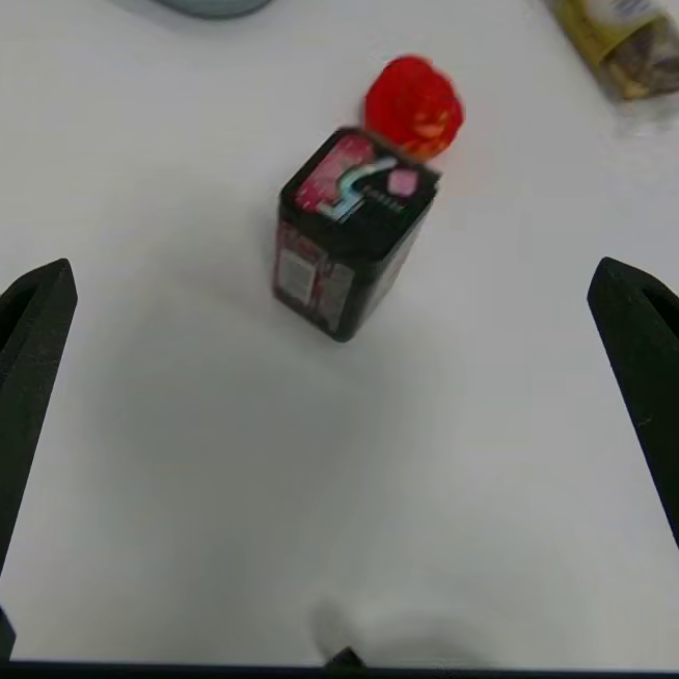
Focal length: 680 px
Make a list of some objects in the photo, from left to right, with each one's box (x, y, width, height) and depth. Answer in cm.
1. black box: [273, 128, 166, 214], 21.9 cm
2. red plastic object: [364, 55, 100, 105], 29.5 cm

